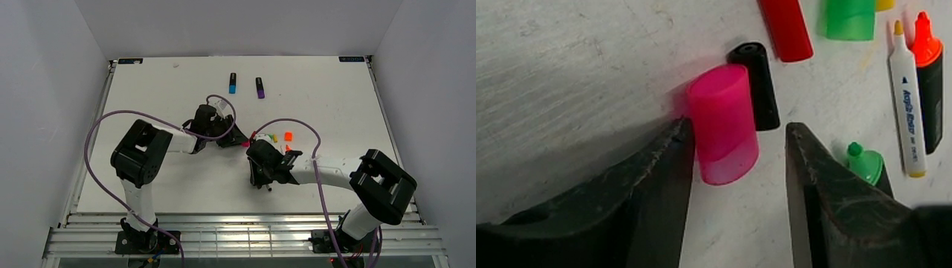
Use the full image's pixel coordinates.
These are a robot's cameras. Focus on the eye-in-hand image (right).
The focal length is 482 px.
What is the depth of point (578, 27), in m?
0.12
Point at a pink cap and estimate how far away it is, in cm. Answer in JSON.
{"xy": [722, 122], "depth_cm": 14.4}
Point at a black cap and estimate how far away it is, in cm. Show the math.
Position in the image: (758, 83)
Edges: (744, 43), (762, 132)
Size in pixels = √((762 − 744)² + (132 − 43)²) = 91 px
True size ≈ 3.2 cm
Distance = focal length × true size ÷ size in pixels = 482 × 3.2 ÷ 91 = 16.9 cm
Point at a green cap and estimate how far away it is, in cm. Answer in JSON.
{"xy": [850, 1], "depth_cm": 19.3}
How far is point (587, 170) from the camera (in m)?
0.13
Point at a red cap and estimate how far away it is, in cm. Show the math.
Position in the image: (785, 19)
Edges: (766, 25), (803, 15)
Size in pixels = √((803 − 766)² + (25 − 15)²) = 38 px
True size ≈ 1.3 cm
Distance = focal length × true size ÷ size in pixels = 482 × 1.3 ÷ 38 = 16.5 cm
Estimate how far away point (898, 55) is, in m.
0.25
